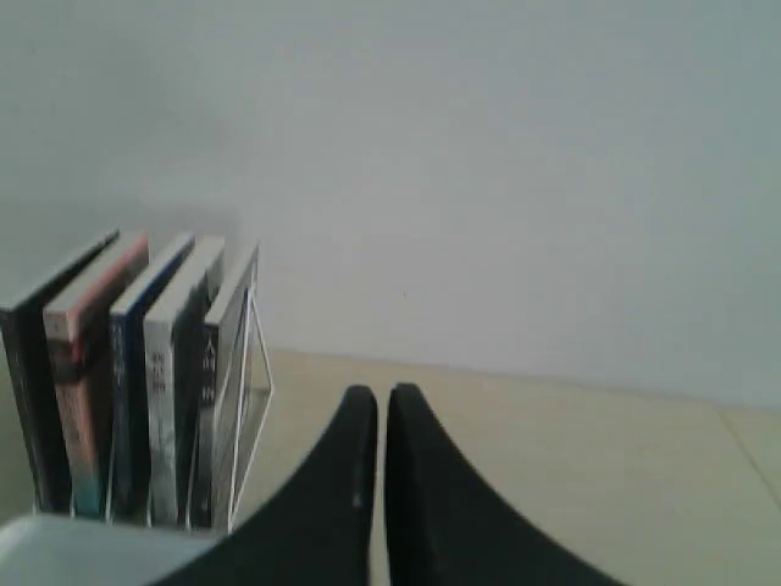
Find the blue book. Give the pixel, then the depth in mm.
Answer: <129, 366>, 429 mm
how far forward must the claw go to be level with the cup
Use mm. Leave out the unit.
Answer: Not in frame.
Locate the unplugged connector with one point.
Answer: Not in frame.
